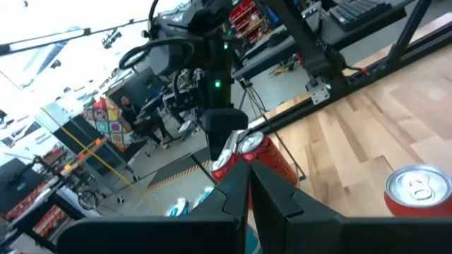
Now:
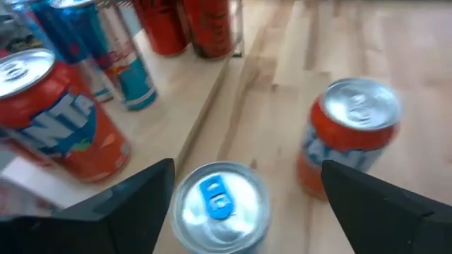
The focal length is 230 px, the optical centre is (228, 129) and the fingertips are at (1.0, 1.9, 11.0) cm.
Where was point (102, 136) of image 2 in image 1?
out of view
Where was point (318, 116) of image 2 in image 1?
[394, 205]
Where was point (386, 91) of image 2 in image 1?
[434, 169]
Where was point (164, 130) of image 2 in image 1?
out of view
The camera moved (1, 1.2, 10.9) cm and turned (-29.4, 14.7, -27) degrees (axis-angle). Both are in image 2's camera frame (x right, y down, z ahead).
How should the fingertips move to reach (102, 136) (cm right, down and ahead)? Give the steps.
Match in image 1: out of view, so can't triangulate
Depth by eye ≈ 20.6 cm
Right of the camera = (x - centre x) × depth / focal length = (102 - 228) × 20.6 / 230 = -11.3 cm
Down from the camera = (y - centre y) × depth / focal length = (136 - 129) × 20.6 / 230 = 0.6 cm
Offset = (right, down, depth) - fingertips = (-11.3, 0.6, 20.6) - (1.0, 1.9, 11.0) = (-12.3, -1.3, 9.6) cm
Between the fingers? no
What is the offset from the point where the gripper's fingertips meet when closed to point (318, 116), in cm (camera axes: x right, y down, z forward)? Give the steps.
Match in image 1: (394, 205)
Lens distortion: small
With the camera's turn undone = (394, 205) rotated by (29.4, -14.7, 27) degrees = (292, 128)
Disparity in x = 292 - 318 = -26 px
Pixels from centre = 292 - 228 = 64 px
Depth = (focal length × move right - pixels from centre × move ahead) / disparity = (230 × 1 - 64 × 10.9) / (-26) = (230 - 697.6) / (-26) = -467.6 / (-26) = 18.0 cm
Right of the camera ≈ 7.2 cm
Down from the camera ≈ -1.0 cm
Offset = (right, down, depth) - fingertips = (7.2, -1.0, 18.0) - (1.0, 1.9, 11.0) = (6.2, -2.9, 7.0) cm
Between the fingers? no
